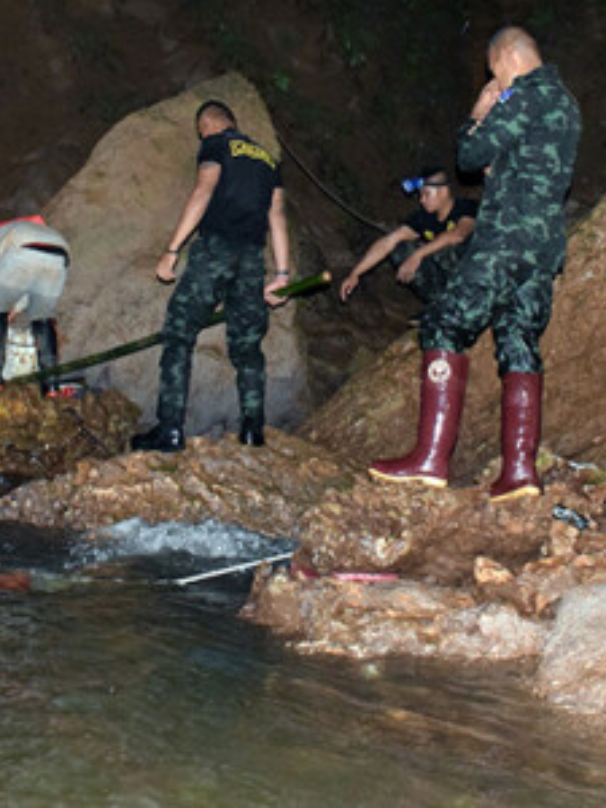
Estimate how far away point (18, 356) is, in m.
8.766
